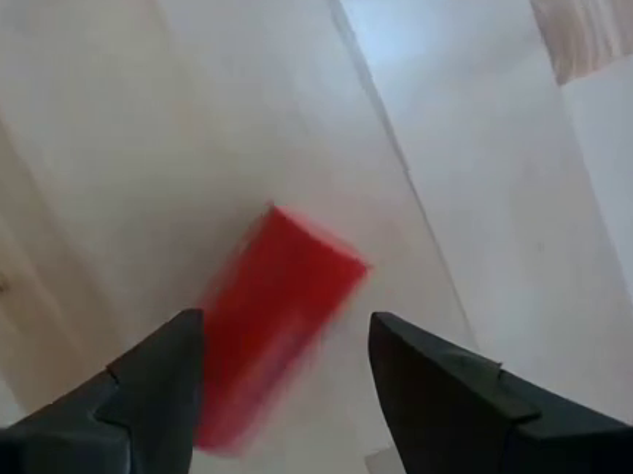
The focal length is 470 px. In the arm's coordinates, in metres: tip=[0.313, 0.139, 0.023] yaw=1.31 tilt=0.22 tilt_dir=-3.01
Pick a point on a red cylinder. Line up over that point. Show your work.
Red cylinder: at (274, 342)
Where the gripper would land: (295, 325)
Offset right in the picture ≈ -0.005 m
Offset up in the picture ≈ -0.004 m
Picture right, in the arm's axes = (cos(yaw), sin(yaw)) = (cos(1.31), sin(1.31)) = (0.258, 0.966)
Picture up, in the arm's axes = (-sin(yaw), cos(yaw)) = (-0.966, 0.258)
Move = offset right · picture right + offset up · picture up = -0.005 · (0.258, 0.966) + (-0.004) · (-0.966, 0.258) = (0.003, -0.006) m
Goal = tip + move = (0.313, 0.139) + (0.003, -0.006) = (0.316, 0.133) m
Distance to move = √(0.003² + (-0.006)²) = 0.007 m
Already lined up (within 0.02 m)? 0.007 < 0.02, so yes
